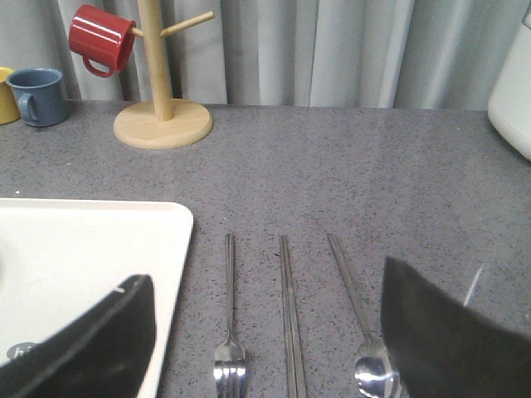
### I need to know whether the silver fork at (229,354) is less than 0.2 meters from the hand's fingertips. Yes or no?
no

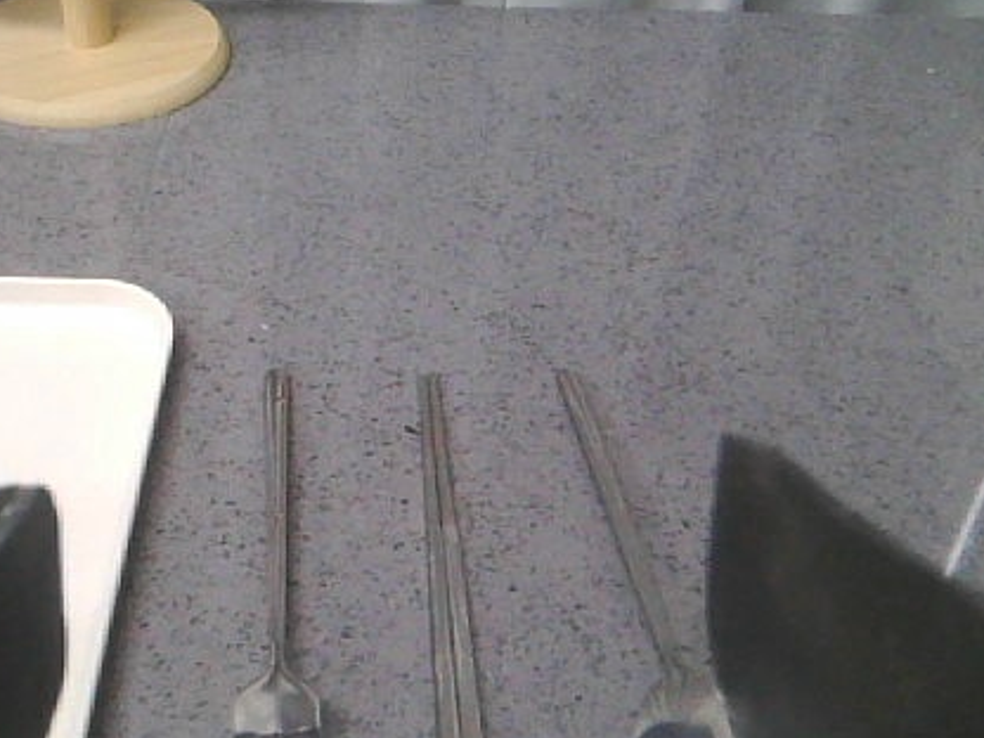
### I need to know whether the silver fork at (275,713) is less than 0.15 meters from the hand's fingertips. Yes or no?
no

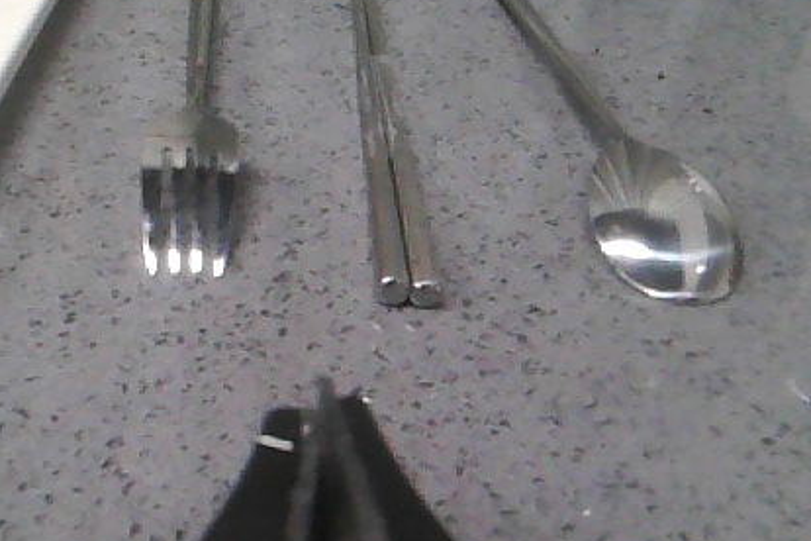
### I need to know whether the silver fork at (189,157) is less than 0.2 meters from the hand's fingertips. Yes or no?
yes

